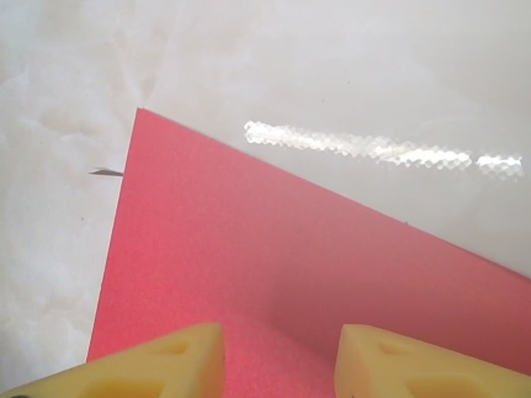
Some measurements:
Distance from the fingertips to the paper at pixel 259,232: 2 cm.
